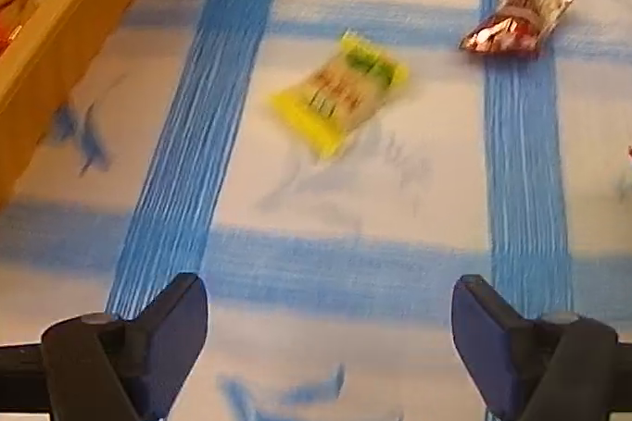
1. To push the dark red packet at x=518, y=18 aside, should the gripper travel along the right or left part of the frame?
right
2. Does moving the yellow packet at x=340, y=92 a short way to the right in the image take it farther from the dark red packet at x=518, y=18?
no
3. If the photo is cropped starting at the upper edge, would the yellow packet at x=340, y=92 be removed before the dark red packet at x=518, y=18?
no
